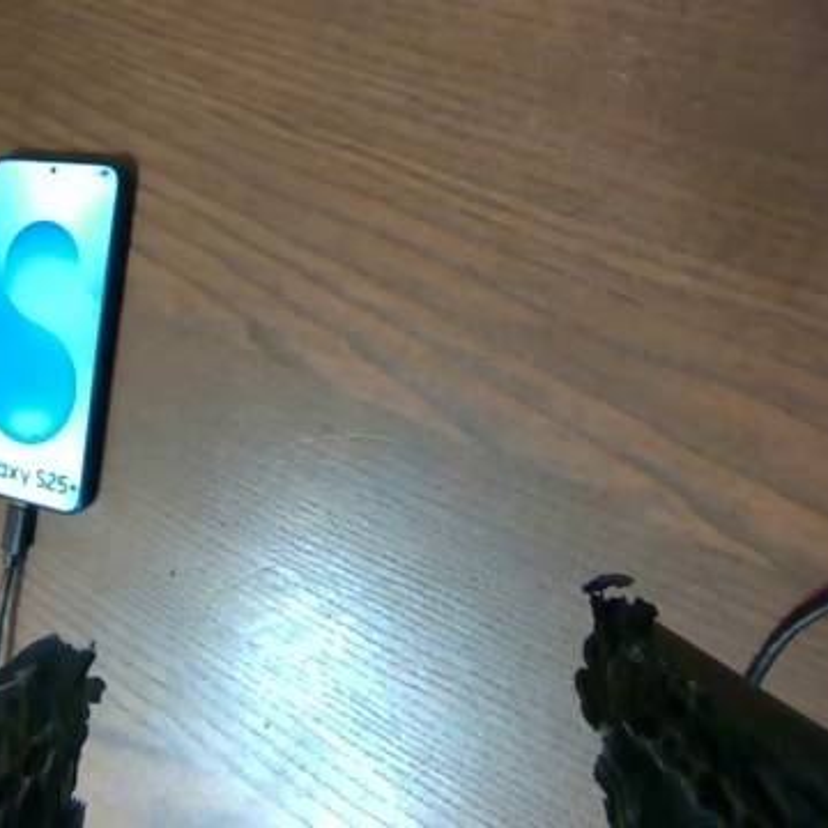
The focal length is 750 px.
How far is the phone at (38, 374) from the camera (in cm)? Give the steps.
True span ≈ 15.7 cm
Edges: (23, 499), (66, 155)
Apparent span = √((66 − 23)² + (499 − 155)²) = 347 px
Depth = focal length × true span / apparent span = 750 × 15.7 / 347 = 33.9 cm
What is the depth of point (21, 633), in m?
0.359
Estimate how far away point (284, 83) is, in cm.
30.1
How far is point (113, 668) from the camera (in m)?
0.342
